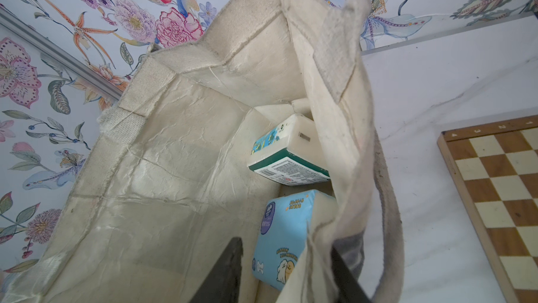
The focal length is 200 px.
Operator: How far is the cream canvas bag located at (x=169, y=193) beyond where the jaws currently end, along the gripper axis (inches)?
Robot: about 5.7 in
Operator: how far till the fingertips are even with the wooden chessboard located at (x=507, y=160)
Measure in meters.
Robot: about 0.145 m
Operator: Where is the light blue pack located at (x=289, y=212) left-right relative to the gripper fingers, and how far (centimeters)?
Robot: right: 1.2 cm
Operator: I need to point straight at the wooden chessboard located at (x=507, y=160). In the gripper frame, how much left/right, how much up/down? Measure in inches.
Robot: right: 10.9 in, down: 1.8 in
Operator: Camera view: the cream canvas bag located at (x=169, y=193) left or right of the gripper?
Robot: left
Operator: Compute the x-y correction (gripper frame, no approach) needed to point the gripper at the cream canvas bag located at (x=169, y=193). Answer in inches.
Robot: left: 5.8 in, down: 3.8 in
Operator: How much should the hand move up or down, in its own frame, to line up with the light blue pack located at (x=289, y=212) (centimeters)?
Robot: down: 10.0 cm
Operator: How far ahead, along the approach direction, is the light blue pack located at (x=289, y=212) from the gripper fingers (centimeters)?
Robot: about 11.8 cm
